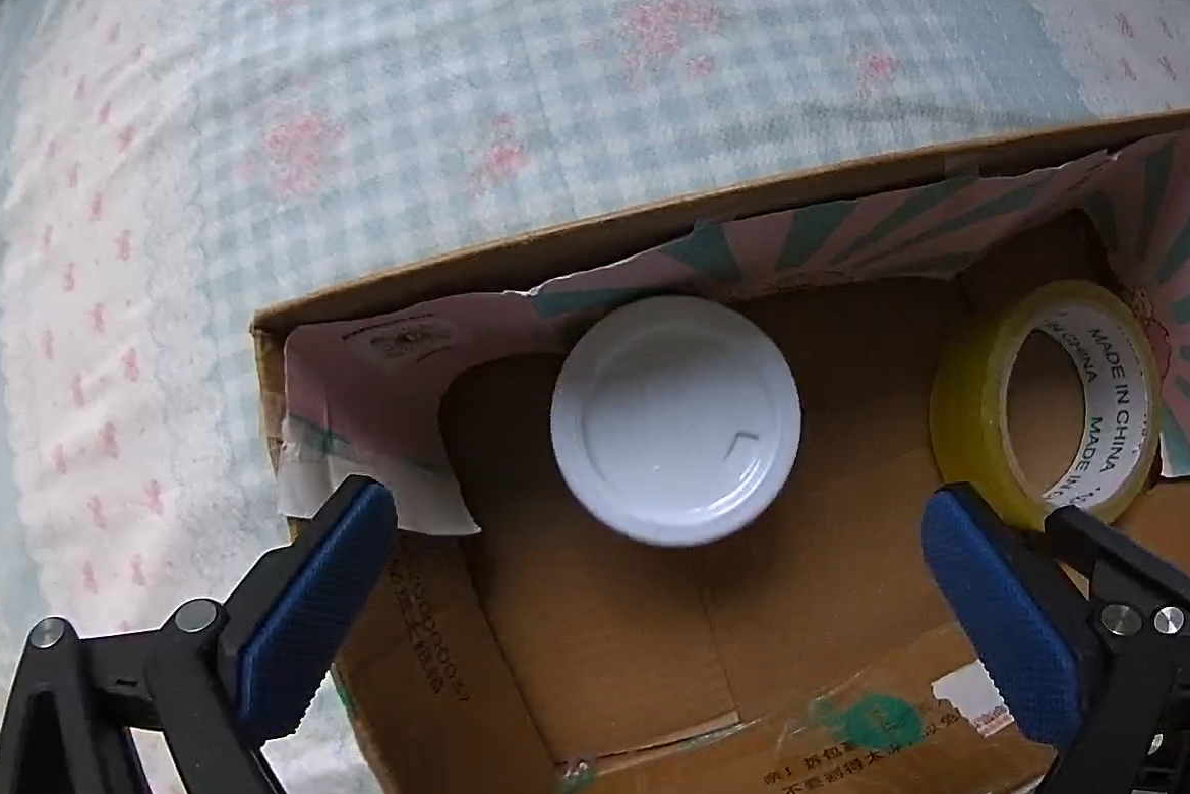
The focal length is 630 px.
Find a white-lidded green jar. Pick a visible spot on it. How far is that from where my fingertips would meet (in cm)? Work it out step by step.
Where the fingertips would meet: at (660, 469), depth ≈ 13.1 cm
White-lidded green jar: at (677, 422), depth ≈ 16.3 cm
Ahead = object depth - fingertip depth = 16.3 - 13.1 = 3.2 cm
Right of the fingertips ≈ 0.5 cm
Down from the fingertips ≈ -0.4 cm
Distance = sqrt(ahead^2 + right^2 + down^2) = sqrt(3.2^2 + 0.5^2 + (-0.4)^2) = 3.3 cm
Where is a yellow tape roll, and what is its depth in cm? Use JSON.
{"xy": [1044, 407], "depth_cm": 22.0}
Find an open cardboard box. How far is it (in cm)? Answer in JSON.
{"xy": [375, 302], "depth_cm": 12.5}
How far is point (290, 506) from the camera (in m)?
0.112
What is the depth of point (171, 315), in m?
0.209
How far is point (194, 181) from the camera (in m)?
0.222
